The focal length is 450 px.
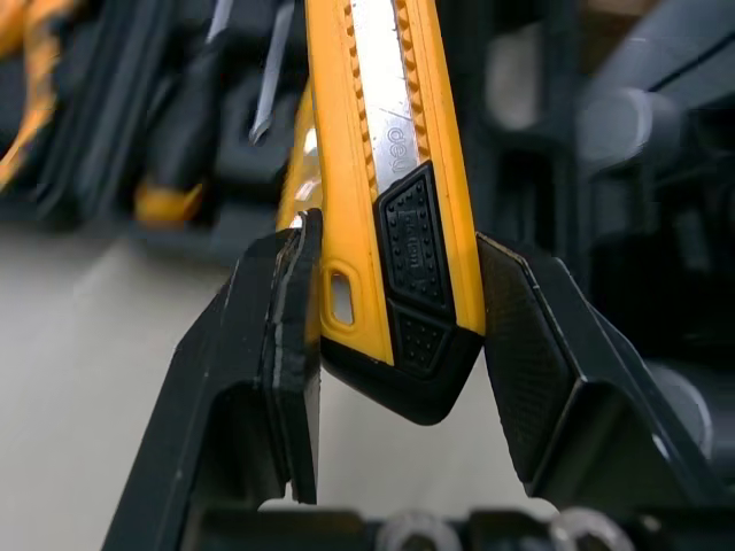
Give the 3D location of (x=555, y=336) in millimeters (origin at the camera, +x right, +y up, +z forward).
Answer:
(26, -9, 62)

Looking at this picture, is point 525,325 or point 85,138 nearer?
point 525,325

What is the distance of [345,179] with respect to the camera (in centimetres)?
9.4

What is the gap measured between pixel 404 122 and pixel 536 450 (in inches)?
2.70

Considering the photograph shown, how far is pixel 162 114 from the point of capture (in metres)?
0.186

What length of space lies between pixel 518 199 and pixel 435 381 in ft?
0.430

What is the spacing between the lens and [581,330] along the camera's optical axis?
62 mm

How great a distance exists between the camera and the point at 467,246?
0.287 ft

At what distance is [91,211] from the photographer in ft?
0.546

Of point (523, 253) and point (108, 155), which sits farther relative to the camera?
point (108, 155)

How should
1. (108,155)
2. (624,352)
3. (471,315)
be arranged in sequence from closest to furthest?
(624,352), (471,315), (108,155)

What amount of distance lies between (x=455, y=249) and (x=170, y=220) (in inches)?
5.16

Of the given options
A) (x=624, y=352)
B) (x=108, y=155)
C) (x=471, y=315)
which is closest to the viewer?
(x=624, y=352)

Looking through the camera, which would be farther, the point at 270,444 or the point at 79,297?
the point at 79,297

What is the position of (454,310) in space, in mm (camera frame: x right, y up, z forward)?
(16, -7, 85)

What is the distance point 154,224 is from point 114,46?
0.255 ft

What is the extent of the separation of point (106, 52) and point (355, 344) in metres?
0.176

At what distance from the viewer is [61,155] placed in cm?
17.0

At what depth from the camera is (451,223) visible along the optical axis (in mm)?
89

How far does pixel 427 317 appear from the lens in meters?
0.085

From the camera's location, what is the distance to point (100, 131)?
175 millimetres

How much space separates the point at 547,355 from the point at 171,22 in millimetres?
205

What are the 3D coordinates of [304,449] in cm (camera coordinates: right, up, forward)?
(-0.9, -2.4, 6.1)
